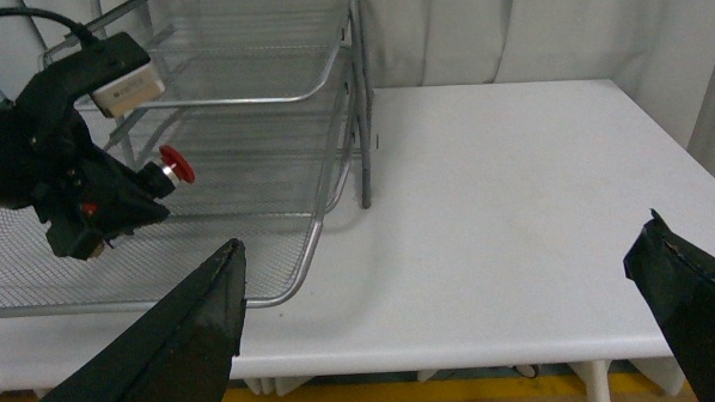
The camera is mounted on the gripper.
Measured directly from the gripper's fingertips, is the button at (175,162) more than 530 mm away? (yes/no)
No.
Which way must the button at (175,162) move to reach the rack at (349,20), left or right?
right
On the screen, which way vertically is the rack at (349,20) from the button at (175,162)? Up or down?
up
